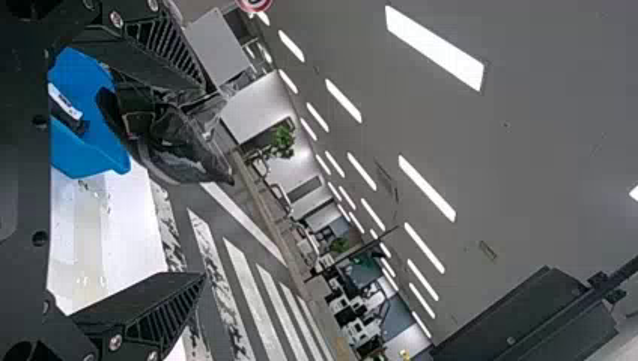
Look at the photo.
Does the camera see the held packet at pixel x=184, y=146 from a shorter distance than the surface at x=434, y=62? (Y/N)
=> Y
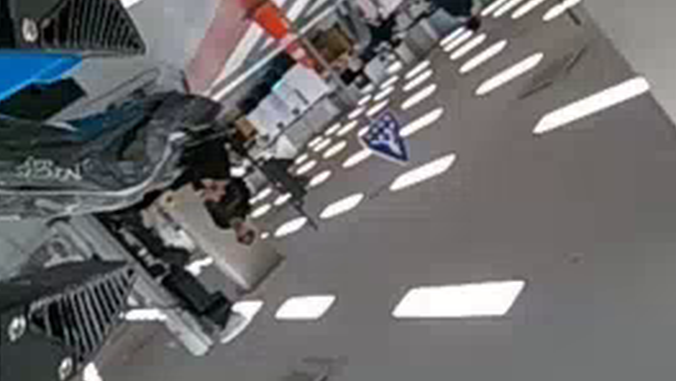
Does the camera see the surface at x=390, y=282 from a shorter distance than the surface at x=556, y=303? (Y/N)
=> N
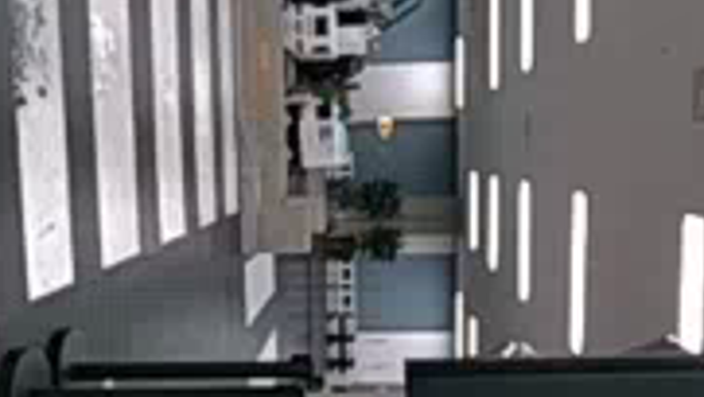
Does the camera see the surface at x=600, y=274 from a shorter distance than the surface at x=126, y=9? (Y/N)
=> N
